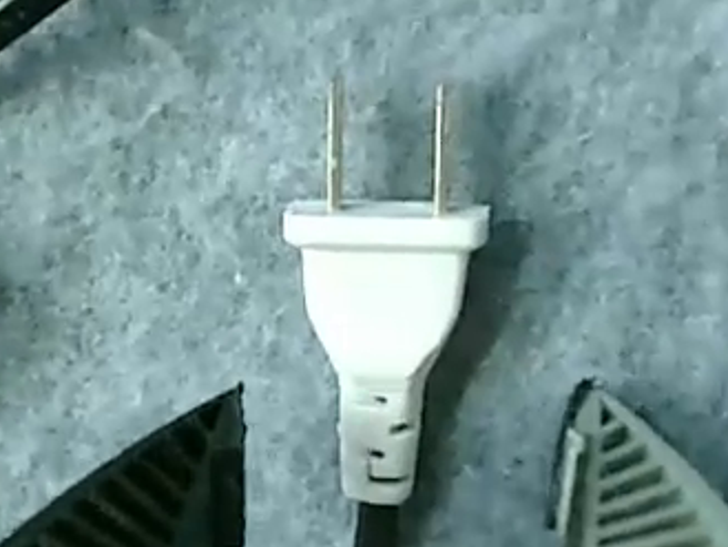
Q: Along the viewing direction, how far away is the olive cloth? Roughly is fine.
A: not in this picture
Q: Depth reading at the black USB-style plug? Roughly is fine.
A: not in the image
Q: Find a white two-prong plug and give the pixel.
A: <383, 284>
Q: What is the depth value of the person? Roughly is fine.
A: no person visible
